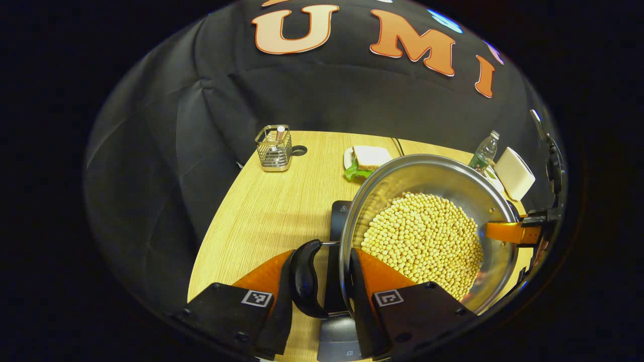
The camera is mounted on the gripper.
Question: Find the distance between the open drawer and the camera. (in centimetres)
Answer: No open drawer in view, so I can't say.

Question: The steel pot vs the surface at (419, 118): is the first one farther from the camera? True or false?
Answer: False

